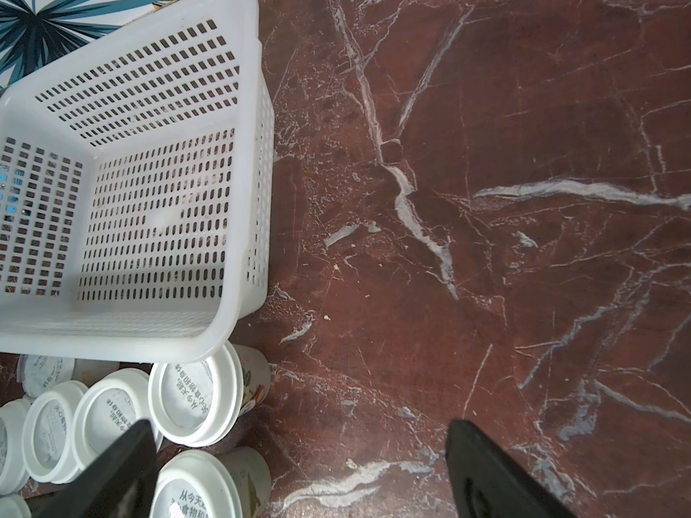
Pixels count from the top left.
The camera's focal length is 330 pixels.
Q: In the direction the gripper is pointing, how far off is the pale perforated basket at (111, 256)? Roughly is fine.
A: about 0.28 metres
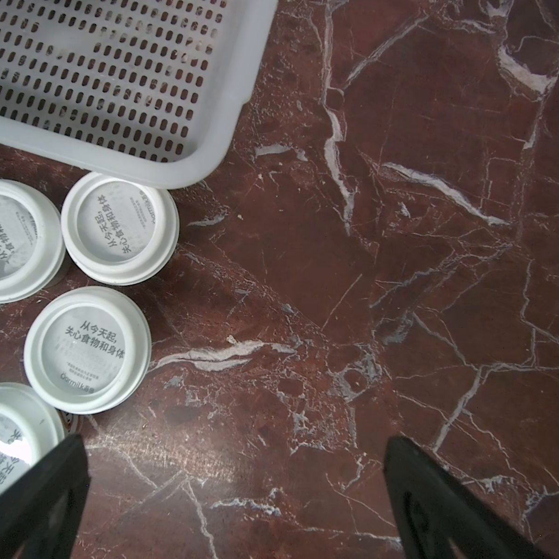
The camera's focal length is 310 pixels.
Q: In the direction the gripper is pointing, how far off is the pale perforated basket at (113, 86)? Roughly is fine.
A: about 0.26 metres
